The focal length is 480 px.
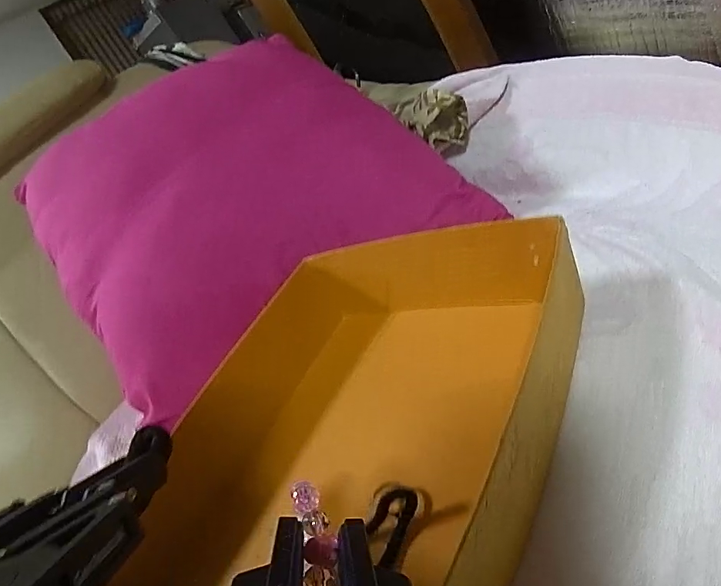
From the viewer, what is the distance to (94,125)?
423 millimetres

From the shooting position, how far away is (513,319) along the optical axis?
11.37 inches

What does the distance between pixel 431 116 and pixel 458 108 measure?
0.118ft

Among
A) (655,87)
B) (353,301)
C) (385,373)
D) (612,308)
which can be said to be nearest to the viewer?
(612,308)

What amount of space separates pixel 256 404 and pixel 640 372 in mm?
241

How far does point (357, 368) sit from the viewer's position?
1.055 feet

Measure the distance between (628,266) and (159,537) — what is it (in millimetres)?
348

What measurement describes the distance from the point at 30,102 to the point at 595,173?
750 mm

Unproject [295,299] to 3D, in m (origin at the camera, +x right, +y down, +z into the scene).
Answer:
(-0.048, 0.005, 0.348)

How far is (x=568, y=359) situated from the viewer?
22.5 cm

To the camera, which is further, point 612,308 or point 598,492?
point 612,308

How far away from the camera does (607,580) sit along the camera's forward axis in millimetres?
141

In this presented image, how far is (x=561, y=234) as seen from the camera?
235mm

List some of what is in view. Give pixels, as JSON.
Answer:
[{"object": "pink bead bracelet", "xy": [312, 558]}]

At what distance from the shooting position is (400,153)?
1.405 ft

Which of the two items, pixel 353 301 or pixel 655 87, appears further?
pixel 655 87

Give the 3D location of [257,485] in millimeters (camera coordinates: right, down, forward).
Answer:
(-63, 118, 270)

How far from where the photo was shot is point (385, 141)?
0.43 m
